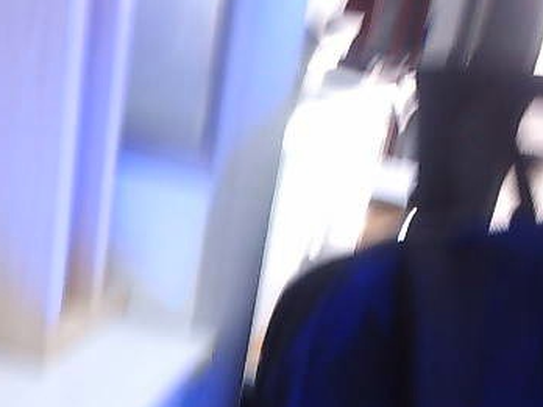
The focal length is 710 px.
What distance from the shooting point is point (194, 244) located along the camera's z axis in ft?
1.916

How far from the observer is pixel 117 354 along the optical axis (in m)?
0.545

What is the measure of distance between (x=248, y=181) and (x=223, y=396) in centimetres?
19.7

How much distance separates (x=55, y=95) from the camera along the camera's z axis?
47.4 cm

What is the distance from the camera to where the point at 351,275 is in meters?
0.436

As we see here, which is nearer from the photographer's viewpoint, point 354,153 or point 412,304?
point 412,304

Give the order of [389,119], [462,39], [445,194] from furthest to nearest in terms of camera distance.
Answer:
1. [462,39]
2. [389,119]
3. [445,194]

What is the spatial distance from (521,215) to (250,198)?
198 mm

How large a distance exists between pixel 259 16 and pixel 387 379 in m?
0.278

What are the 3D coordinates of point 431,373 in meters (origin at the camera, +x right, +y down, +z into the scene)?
(0.097, 0.104, 0.433)

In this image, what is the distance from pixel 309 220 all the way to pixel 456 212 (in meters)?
0.151

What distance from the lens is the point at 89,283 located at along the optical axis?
562 millimetres

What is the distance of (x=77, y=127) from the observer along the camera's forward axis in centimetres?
49.6

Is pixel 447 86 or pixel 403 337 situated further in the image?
pixel 447 86

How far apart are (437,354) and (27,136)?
30.8 centimetres

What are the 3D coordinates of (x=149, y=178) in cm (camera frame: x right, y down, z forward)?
(-10.2, -2.1, 58.5)

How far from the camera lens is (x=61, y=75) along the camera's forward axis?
47.0 centimetres

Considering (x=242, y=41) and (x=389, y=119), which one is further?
(x=389, y=119)

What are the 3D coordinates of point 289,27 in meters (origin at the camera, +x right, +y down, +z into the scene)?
(0.013, -0.129, 0.534)

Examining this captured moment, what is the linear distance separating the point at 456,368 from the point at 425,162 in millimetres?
334

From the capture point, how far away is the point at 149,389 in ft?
1.677

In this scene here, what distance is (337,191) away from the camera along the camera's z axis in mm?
855

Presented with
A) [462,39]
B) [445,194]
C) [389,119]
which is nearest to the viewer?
[445,194]
